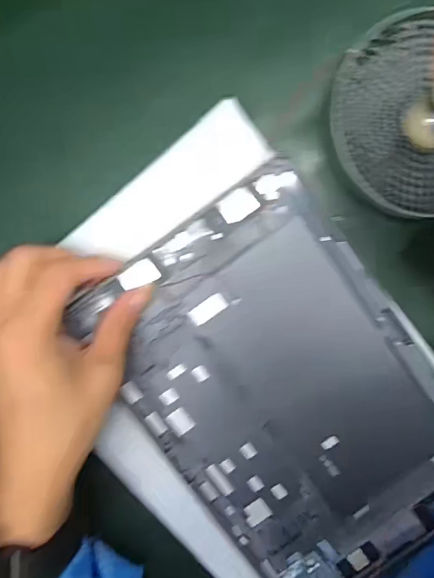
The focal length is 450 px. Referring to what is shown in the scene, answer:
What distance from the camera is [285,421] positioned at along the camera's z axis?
11.02 inches

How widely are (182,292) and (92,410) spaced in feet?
0.28

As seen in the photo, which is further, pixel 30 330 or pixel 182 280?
pixel 182 280

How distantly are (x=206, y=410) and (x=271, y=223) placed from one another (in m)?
0.12

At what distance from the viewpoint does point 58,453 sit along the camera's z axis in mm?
223

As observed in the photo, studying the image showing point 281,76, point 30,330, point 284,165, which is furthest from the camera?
point 281,76

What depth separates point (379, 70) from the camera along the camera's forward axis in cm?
25.8

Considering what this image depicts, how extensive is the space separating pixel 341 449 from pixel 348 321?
83 mm

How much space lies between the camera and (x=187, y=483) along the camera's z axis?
0.28 metres

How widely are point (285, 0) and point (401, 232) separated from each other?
169 mm

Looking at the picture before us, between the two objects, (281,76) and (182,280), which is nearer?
(182,280)

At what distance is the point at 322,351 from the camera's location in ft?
0.90

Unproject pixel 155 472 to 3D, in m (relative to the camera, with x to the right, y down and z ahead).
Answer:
(-0.038, 0.115, 0.279)

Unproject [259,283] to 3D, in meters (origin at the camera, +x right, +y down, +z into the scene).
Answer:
(0.026, -0.003, 0.271)

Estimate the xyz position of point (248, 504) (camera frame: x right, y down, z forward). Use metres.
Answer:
(0.020, 0.138, 0.282)

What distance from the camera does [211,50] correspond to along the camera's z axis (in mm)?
298

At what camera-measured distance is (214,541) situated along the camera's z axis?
0.932 feet

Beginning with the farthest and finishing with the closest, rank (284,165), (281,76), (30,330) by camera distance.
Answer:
(281,76) > (284,165) > (30,330)

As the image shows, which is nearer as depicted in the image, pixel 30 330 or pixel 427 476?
pixel 30 330

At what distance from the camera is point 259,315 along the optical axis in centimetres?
27.4

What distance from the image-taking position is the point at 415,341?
0.27 meters

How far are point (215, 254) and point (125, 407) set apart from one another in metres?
0.11

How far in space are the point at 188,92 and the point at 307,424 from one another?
9.19 inches
